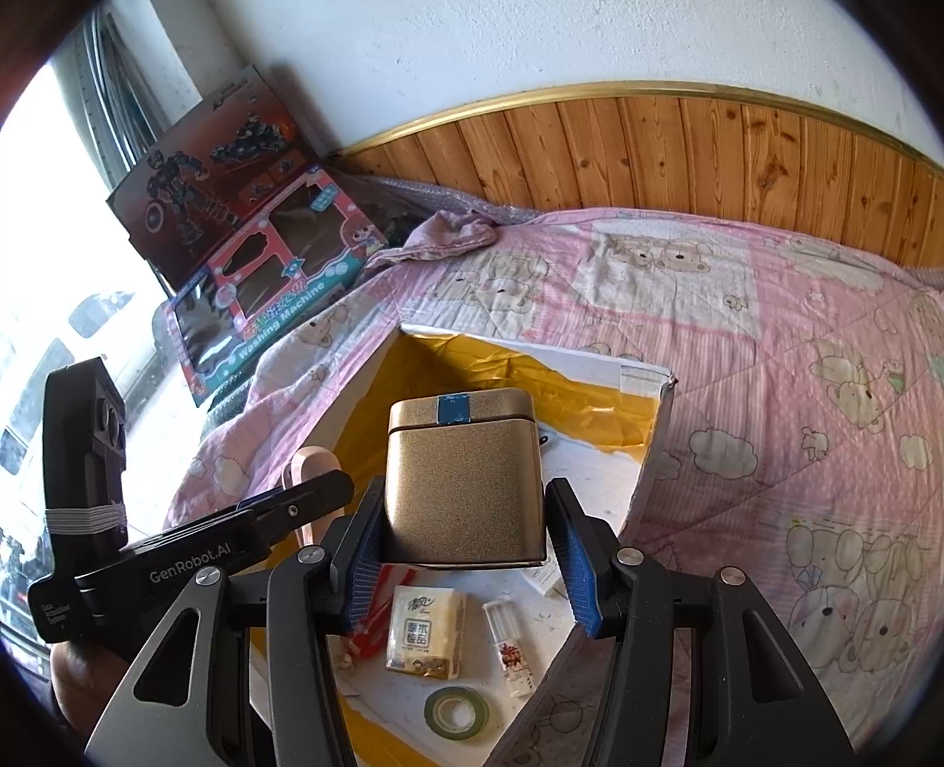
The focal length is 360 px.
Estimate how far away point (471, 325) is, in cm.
47.1
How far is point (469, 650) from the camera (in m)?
0.230
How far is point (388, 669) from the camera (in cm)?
21.5
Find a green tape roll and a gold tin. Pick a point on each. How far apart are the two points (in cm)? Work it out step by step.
Green tape roll: at (443, 701), depth ≈ 20.2 cm
Gold tin: at (464, 456), depth ≈ 10.2 cm
Difference in the image plane ≈ 22.0 cm
Depth difference = 20.2 - 10.2 = 10.0 cm
Straight-line distance = √(difference in the image plane² + depth difference²) = √(22.0² + 10.0²) = 24.2 cm
